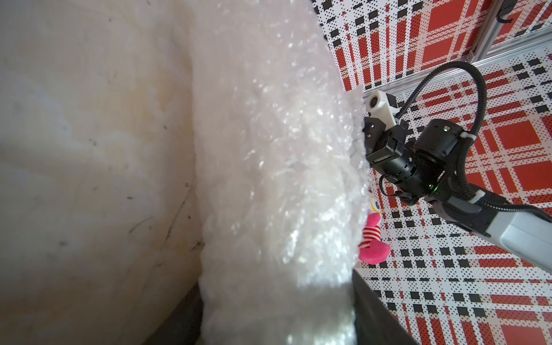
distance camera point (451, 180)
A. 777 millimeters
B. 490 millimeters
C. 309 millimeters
C. 309 millimeters
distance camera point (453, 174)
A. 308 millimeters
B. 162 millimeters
A. 308 millimeters
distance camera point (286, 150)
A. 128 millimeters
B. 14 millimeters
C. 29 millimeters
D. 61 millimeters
D. 61 millimeters
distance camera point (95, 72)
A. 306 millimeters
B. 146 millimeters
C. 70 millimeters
C. 70 millimeters
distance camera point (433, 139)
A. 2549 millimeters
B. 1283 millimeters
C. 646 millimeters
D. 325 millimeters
D. 325 millimeters
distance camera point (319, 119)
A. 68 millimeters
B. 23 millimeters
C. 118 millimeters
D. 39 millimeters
A. 68 millimeters
